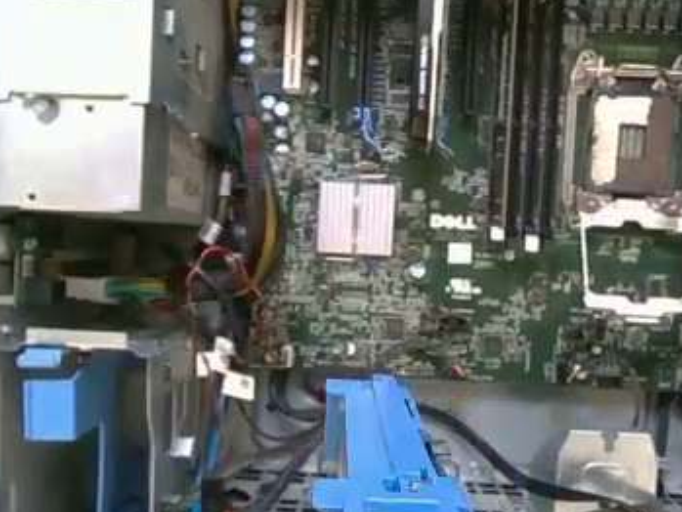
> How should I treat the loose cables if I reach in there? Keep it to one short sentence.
Move them aside gently and never yank on the wires, so the connectors don't get damaged.
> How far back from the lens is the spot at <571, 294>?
~18.1 inches
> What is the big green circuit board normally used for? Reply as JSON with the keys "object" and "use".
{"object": "motherboard", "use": "connecting a computer's processor, memory and other parts so they work together"}
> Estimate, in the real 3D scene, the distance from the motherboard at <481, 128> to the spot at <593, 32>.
~3.3 inches
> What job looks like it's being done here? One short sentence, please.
A desktop computer appears to be opened up for repair or disassembly.
